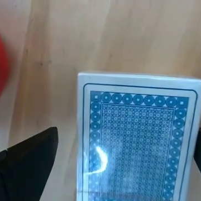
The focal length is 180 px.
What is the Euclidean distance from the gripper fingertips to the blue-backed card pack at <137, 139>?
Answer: 1.3 centimetres
